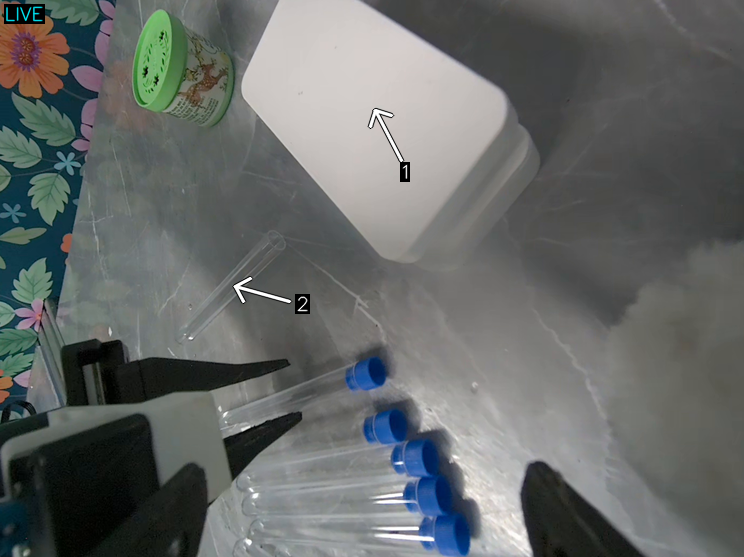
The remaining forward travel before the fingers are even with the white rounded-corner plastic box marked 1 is 9.2 centimeters.
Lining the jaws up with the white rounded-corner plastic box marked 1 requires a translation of 0.7 centimeters to the right and 8.0 centimeters up.
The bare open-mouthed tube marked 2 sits 21.4 centimeters from the gripper's fingertips.
